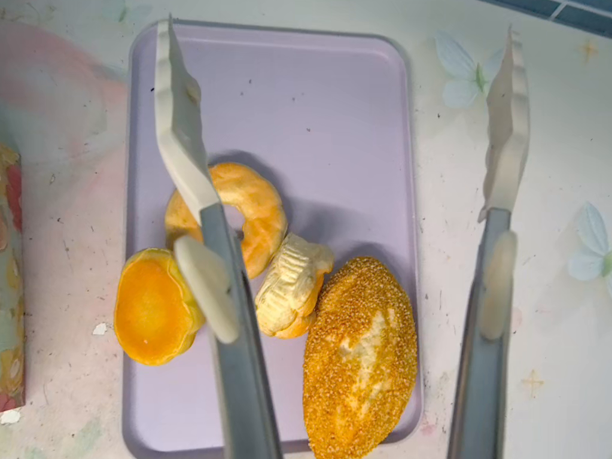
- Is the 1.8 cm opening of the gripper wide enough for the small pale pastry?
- nope
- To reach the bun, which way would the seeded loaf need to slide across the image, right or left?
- left
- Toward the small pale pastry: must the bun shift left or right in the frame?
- right
